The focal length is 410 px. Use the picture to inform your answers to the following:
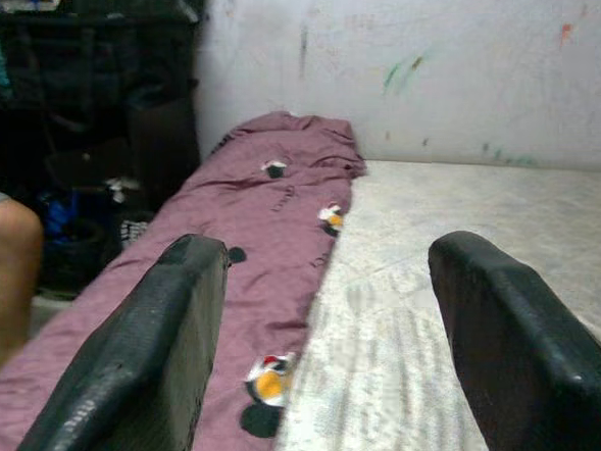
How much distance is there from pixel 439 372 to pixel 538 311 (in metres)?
0.567

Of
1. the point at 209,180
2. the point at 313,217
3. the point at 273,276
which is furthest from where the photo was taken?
the point at 209,180

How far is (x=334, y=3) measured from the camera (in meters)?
1.164

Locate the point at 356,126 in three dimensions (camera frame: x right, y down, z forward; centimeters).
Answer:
(17.7, -31.3, 130.0)

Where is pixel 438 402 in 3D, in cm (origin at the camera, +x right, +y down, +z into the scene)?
(17.7, 22.7, 53.3)

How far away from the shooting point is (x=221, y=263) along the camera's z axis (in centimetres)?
9.5

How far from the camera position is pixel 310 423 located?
51.5cm

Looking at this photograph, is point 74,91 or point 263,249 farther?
point 74,91

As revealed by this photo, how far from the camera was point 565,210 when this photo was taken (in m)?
0.972

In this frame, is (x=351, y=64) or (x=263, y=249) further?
(x=351, y=64)

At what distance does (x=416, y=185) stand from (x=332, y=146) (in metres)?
0.263

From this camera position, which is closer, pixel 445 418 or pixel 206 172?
pixel 445 418

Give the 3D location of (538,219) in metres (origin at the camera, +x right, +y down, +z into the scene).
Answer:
(0.543, -0.013, 0.941)

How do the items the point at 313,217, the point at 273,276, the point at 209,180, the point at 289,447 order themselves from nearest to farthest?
the point at 289,447
the point at 273,276
the point at 313,217
the point at 209,180

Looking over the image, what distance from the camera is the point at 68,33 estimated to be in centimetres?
95.1

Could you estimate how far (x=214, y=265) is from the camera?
3.43 inches

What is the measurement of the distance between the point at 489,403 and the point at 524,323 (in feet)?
0.064

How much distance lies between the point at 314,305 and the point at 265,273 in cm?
11.4

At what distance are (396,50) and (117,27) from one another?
2.418 feet

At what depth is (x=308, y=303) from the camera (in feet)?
2.294

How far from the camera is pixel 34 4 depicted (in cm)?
124.5

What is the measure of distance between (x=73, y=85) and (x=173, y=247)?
1.107m

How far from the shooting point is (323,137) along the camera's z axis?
4.015 ft
